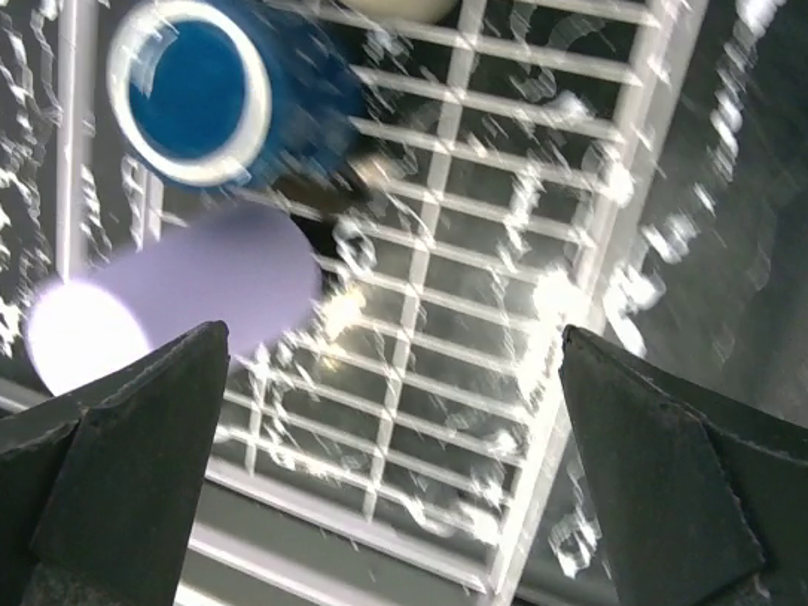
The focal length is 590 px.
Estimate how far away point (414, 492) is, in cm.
40.4
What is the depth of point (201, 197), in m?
0.396
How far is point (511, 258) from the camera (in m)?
0.347
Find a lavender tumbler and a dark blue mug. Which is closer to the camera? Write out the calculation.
Lavender tumbler: at (240, 267), depth ≈ 27.5 cm
Dark blue mug: at (234, 94), depth ≈ 23.1 cm
Compare the depths: 23.1 < 27.5
Closer: dark blue mug
